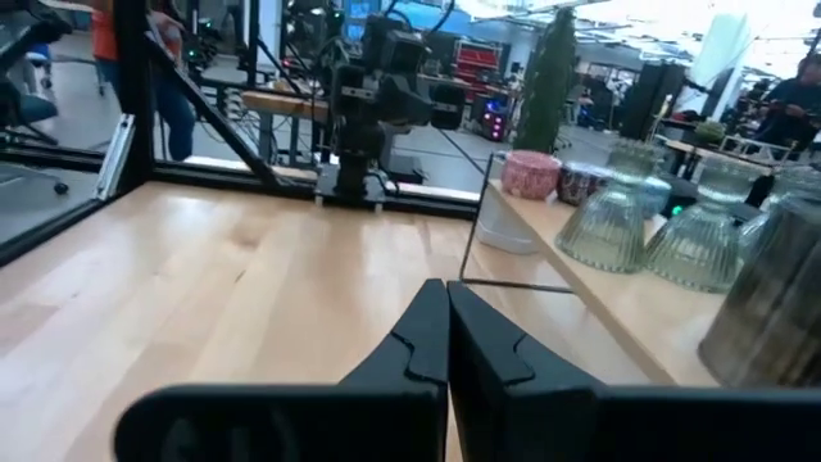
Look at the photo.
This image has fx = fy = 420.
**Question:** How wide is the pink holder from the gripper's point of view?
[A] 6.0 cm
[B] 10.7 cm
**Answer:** A

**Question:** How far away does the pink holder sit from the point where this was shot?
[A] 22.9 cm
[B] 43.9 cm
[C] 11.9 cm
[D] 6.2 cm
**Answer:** B

